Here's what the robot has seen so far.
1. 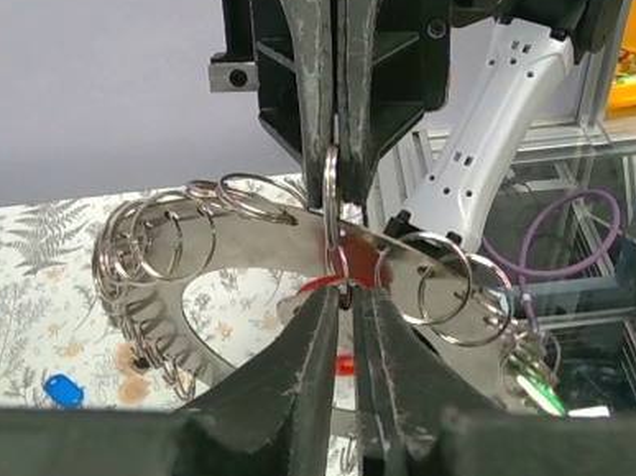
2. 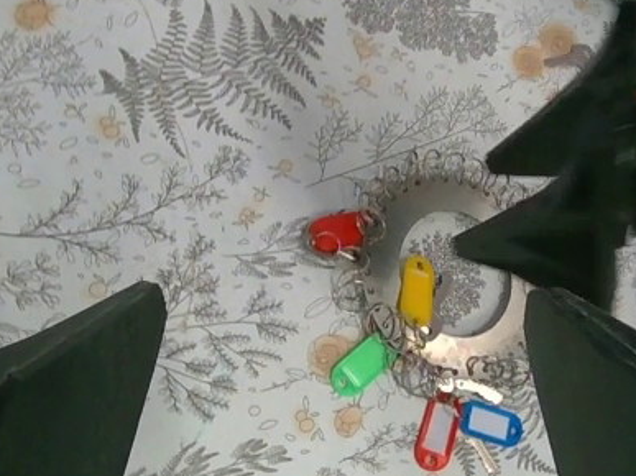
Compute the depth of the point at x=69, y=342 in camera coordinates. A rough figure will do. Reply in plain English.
From the viewpoint of this photo, the point at x=69, y=342 is 106 mm away.
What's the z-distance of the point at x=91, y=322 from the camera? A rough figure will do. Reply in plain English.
Measured from the camera, the point at x=91, y=322 is 116 mm away.
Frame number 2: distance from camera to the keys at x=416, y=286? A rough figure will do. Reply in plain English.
Judging by eye, the keys at x=416, y=286 are 405 mm from the camera.
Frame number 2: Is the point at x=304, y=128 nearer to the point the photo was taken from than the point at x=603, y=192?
nope
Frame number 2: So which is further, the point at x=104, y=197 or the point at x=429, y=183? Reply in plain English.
Of the point at x=104, y=197 and the point at x=429, y=183, the more distant from the viewpoint is the point at x=429, y=183.
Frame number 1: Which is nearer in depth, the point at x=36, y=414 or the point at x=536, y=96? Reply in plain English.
Depth-wise, of the point at x=36, y=414 and the point at x=536, y=96, the nearer is the point at x=36, y=414.
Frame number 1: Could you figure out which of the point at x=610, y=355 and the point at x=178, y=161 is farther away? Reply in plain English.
Given the point at x=610, y=355 and the point at x=178, y=161, the farther one from the lens is the point at x=178, y=161.
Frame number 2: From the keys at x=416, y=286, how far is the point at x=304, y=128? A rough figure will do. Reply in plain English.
Measured point to point, the keys at x=416, y=286 and the point at x=304, y=128 are 125 mm apart.
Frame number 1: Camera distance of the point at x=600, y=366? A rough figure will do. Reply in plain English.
The distance from the camera to the point at x=600, y=366 comes out to 574 mm.
